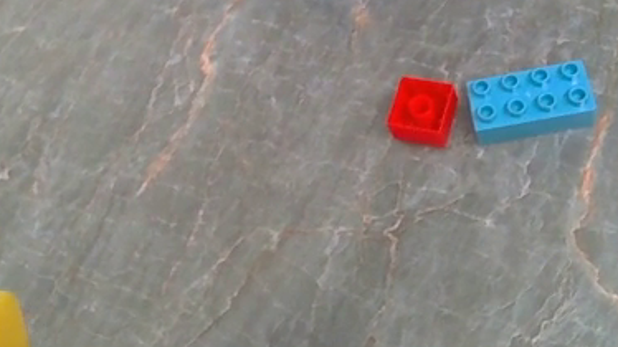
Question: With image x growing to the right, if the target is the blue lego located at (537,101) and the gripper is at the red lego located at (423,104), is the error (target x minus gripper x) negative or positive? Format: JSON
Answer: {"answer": "positive"}

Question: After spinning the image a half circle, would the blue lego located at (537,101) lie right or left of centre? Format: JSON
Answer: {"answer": "left"}

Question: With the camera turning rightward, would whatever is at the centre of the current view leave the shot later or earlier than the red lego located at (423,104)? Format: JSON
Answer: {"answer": "earlier"}

